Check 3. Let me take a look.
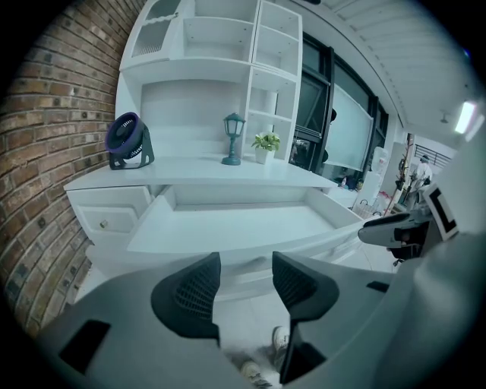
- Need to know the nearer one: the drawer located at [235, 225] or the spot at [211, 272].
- the spot at [211, 272]
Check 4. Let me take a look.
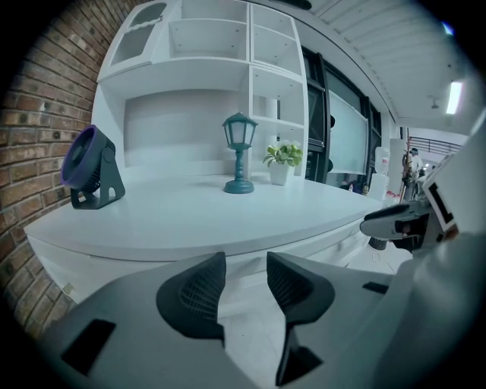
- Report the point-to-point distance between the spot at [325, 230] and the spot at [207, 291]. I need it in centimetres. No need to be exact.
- 16 cm
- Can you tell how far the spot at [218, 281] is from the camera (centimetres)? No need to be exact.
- 9 cm
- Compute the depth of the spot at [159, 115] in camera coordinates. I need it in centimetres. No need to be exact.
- 51 cm
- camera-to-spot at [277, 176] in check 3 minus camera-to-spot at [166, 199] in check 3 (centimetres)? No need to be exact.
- 7 cm
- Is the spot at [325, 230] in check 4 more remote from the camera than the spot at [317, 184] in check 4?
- no
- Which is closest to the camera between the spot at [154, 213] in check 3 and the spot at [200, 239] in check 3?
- the spot at [154, 213] in check 3
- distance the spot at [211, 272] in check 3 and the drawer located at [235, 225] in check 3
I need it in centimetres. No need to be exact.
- 24 cm
